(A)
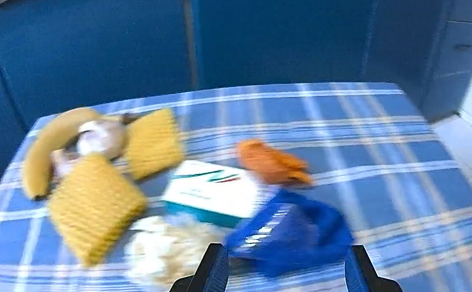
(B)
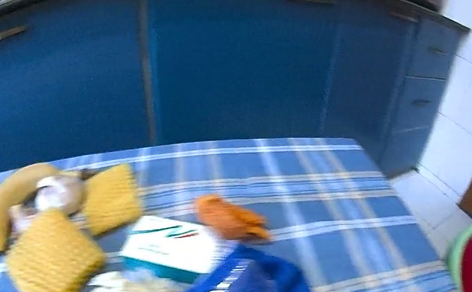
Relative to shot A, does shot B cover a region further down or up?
up

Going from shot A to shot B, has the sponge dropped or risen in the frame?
dropped

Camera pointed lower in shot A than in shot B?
yes

